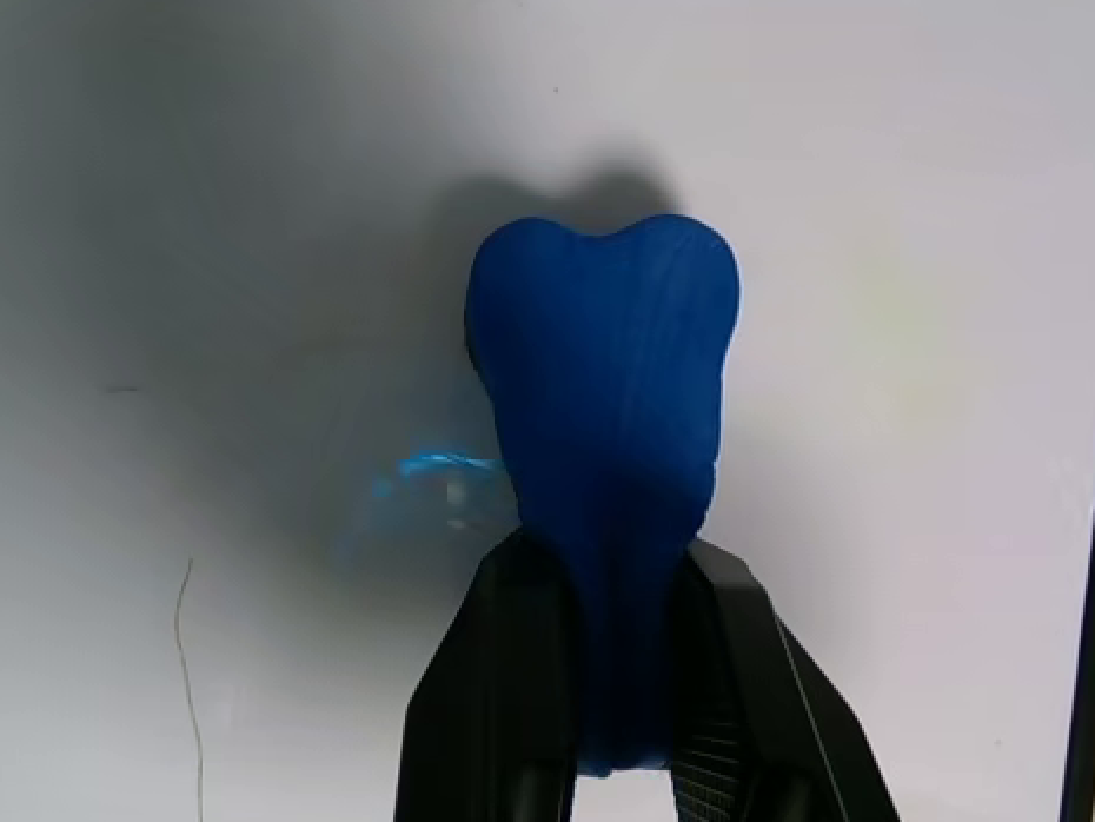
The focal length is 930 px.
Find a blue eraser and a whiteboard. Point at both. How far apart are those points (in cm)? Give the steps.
Blue eraser: pixel (594, 333), depth ≈ 12.0 cm
Whiteboard: pixel (177, 180), depth ≈ 12.6 cm
Gap in the image plane ≈ 6.1 cm
Depth gap = 12.6 - 12.0 = 0.6 cm
Distance = √(gap in the image plane² + depth gap²) = √(6.1² + 0.6²) = 6.1 cm
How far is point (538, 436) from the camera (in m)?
0.120
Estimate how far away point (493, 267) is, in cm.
12.3
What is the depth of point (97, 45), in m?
0.120
